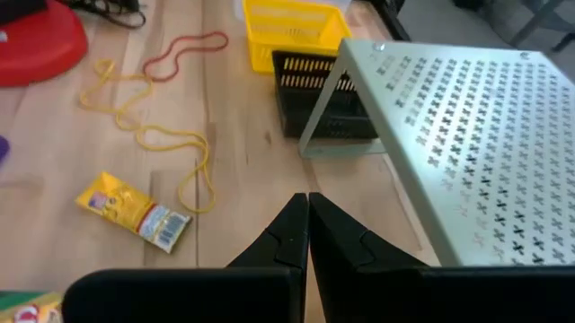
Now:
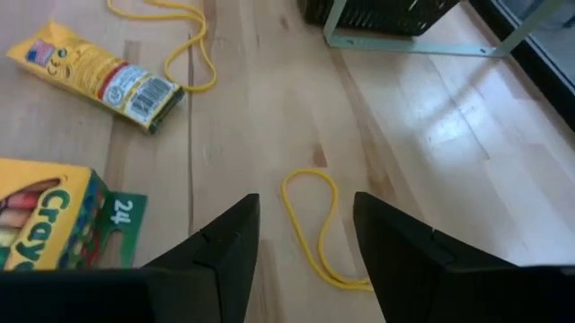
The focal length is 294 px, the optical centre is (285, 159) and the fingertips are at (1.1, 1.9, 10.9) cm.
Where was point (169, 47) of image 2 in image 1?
[181, 173]
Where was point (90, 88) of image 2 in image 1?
[131, 225]
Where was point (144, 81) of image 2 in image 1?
[166, 219]
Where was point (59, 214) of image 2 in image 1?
out of view
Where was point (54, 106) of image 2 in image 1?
[106, 234]
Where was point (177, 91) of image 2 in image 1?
[188, 221]
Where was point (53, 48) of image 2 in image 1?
[106, 198]
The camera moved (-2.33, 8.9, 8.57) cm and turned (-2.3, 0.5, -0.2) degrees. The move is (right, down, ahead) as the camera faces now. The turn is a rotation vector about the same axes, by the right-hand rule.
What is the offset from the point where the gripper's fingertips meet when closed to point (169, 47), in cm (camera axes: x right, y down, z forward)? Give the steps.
Same point in image 1: (181, 173)
Lens distortion: small
With the camera's turn undone = (181, 173) rotated by (2.3, -0.5, 0.2) degrees = (178, 161)
Disparity in y = 161 − 47 = 114 px
Pixels from centre = 161 − 159 = 2 px
Depth = (focal length × move down − pixels from centre × move ahead) / disparity = (294 × 8.9 − 2 × 8.57) / 114 = (2616.6 − 17.14) / 114 = 2599.46 / 114 = 22.8 cm
Right of the camera ≈ -9.1 cm
Down from the camera ≈ -8.8 cm
Offset = (right, down, depth) − fingertips = (-9.1, -8.8, 22.8) − (1.1, 1.9, 10.9) = (-10.2, -10.7, 11.9) cm
If I closed now, would that point be between the fingertips? no
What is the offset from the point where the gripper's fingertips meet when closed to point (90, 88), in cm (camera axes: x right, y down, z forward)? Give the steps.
Same point in image 1: (131, 225)
Lens distortion: small
With the camera's turn undone = (131, 225) rotated by (2.3, -0.5, 0.2) degrees = (129, 212)
Disparity in y = 212 − 88 = 124 px
Pixels from centre = 212 − 159 = 53 px
Depth = (focal length × move down − pixels from centre × move ahead) / disparity = (294 × 8.9 − 53 × 8.57) / 124 = (2616.6 − 454.21) / 124 = 2162.39 / 124 = 17.4 cm
Right of the camera ≈ -11.7 cm
Down from the camera ≈ -4.3 cm
Offset = (right, down, depth) − fingertips = (-11.7, -4.3, 17.4) − (1.1, 1.9, 10.9) = (-12.8, -6.2, 6.5) cm
If I closed now, would that point be between the fingertips? no
